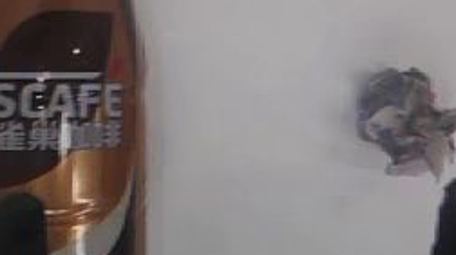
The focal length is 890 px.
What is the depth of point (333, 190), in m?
0.322
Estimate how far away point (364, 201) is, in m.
0.324
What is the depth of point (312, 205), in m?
0.320
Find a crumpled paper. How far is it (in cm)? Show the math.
Position in the image: (406, 122)
Opposite edges: (402, 173), (411, 67)
Size in the image = √((411 − 402)² + (173 − 67)²) = 106 px
True size ≈ 3.8 cm
Distance from the camera = focal length × true size ÷ size in the image = 890 × 3.8 ÷ 106 = 31.9 cm
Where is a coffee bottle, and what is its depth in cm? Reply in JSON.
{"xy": [53, 125], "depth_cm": 24.8}
